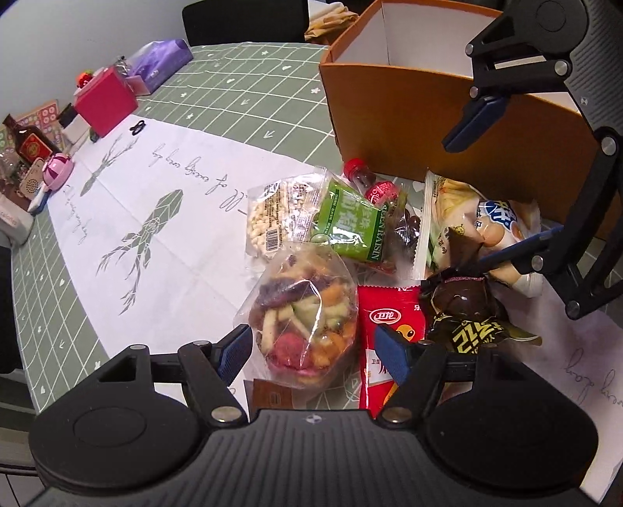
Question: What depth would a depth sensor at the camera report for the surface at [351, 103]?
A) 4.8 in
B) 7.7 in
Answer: B

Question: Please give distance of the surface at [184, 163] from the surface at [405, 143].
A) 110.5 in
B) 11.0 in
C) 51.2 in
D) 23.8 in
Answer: B

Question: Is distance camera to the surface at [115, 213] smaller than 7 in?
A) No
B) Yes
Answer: A

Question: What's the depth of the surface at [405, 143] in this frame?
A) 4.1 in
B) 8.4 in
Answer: B

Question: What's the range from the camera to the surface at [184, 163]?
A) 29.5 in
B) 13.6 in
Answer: B

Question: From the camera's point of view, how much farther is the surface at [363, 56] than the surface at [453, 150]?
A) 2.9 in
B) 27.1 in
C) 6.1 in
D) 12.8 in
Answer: A

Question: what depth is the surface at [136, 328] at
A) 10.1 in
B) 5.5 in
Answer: A

